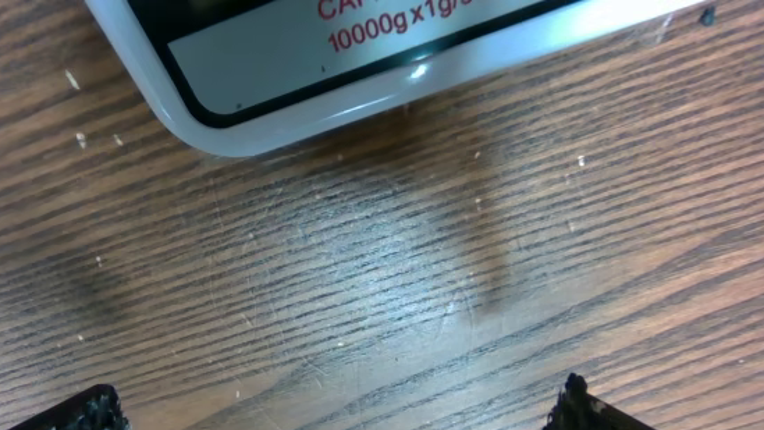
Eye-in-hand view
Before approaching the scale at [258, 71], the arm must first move 12 mm left and 67 mm up.
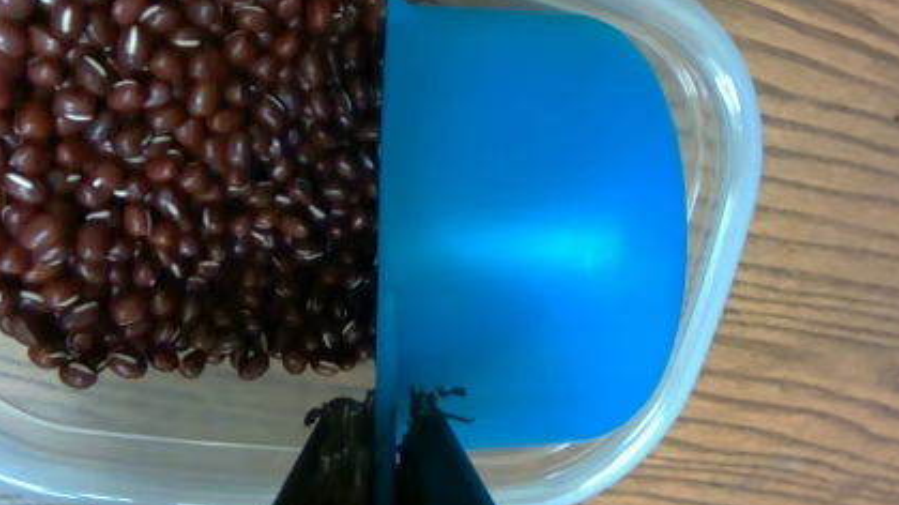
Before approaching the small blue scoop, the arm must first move 20 mm right and 25 mm up.
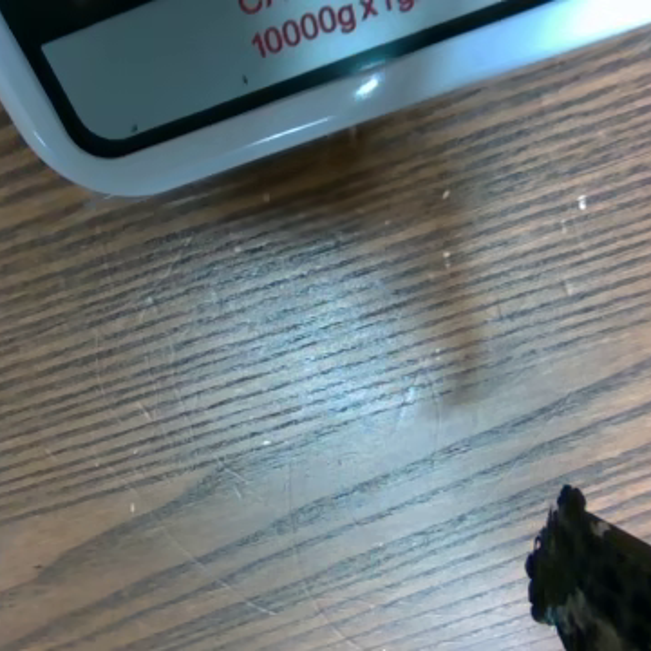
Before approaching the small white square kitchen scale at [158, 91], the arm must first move 12 mm left and 67 mm up.
